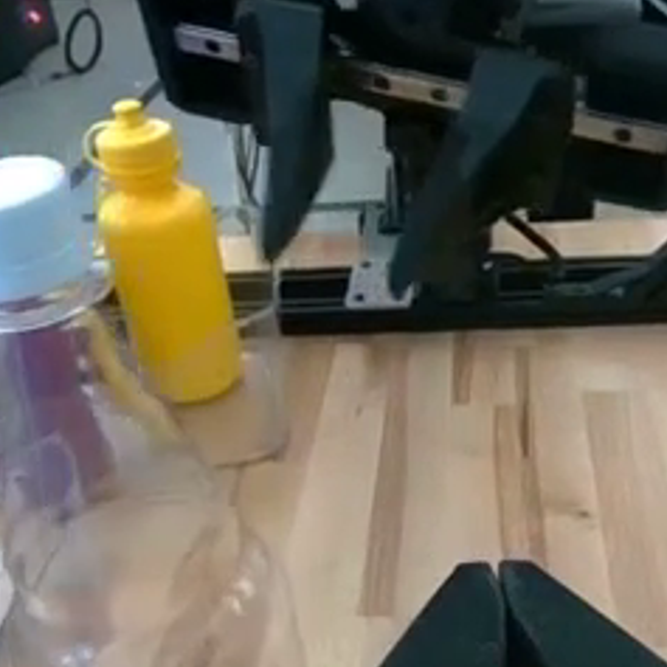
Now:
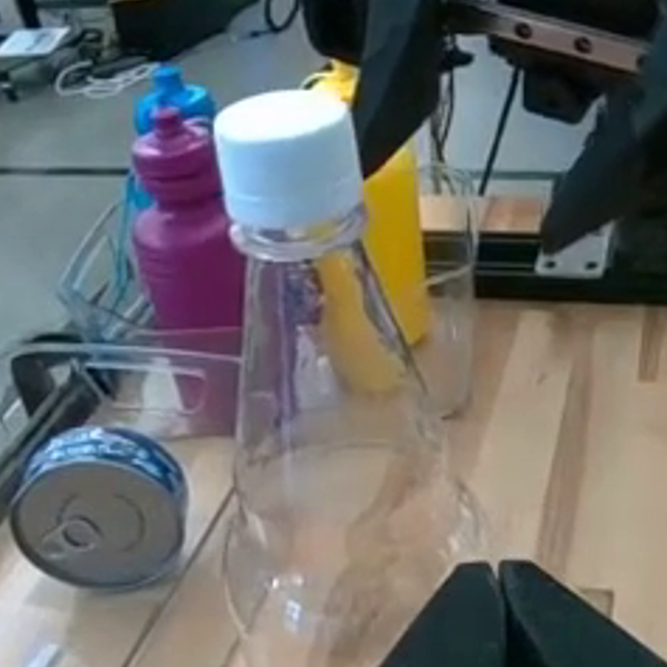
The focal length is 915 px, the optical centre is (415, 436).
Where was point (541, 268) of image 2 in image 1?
[351, 302]
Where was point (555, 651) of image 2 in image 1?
on the gripper
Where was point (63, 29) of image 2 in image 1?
out of view
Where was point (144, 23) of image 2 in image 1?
out of view
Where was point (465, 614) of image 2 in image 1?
on the gripper
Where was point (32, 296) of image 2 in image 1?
out of view
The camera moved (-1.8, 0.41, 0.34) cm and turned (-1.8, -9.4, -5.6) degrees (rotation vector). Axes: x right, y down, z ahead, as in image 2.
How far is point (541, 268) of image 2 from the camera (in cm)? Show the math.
Match in image 1: (351, 302)
Lens distortion: small
With the camera's turn undone = (351, 302) rotated by (1.8, 9.4, 5.6) degrees = (516, 274)
Parallax in x = 516 - 541 = -25 px
Pixels from centre = 516 - 415 = 101 px
Depth = (focal length × move right - pixels from centre × move ahead) / parallax = (915 × (-1.8) - 101 × 0.34) / (-25) = (-1647 - 34.34) / (-25) = -1681.34 / (-25) = 67.3 cm
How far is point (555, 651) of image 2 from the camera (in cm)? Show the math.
Match in image 1: it moves with the camera, so can't triangulate
Estimated depth ≈ 8.1 cm
